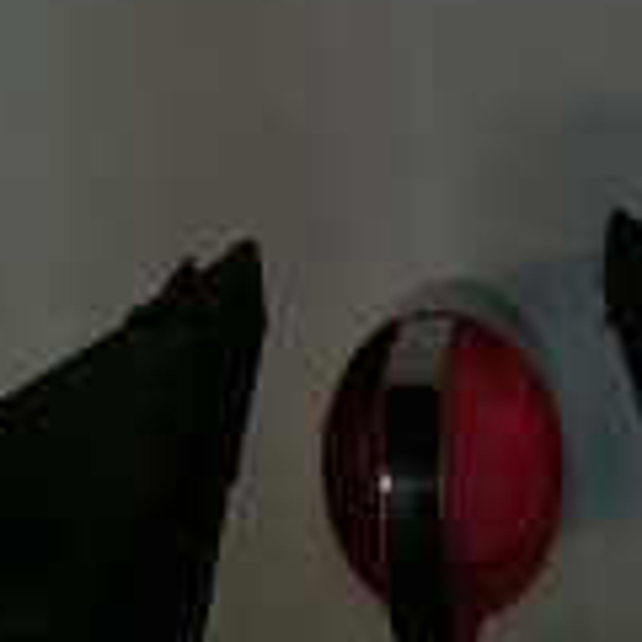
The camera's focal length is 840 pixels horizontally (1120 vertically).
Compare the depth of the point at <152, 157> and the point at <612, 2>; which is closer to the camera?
point at <612, 2>
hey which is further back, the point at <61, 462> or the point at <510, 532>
point at <510, 532>
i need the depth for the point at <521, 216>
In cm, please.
20.5
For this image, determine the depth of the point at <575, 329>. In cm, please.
20.5
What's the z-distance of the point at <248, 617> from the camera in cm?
23.6
